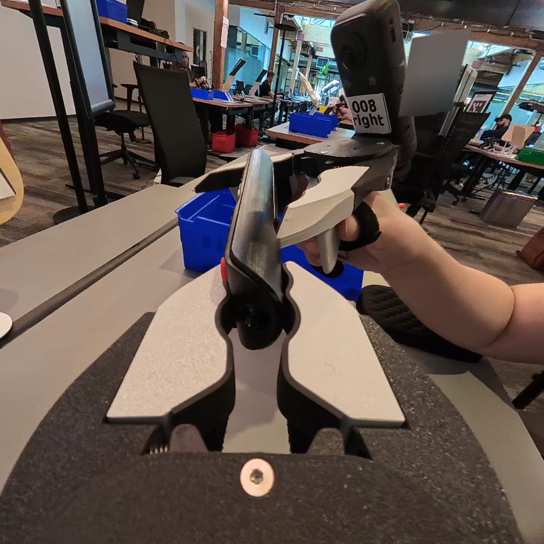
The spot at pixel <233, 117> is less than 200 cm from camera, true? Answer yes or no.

no

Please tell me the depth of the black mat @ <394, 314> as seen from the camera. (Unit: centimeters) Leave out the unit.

42.0

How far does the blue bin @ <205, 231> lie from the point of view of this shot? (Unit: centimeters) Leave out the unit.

41.0

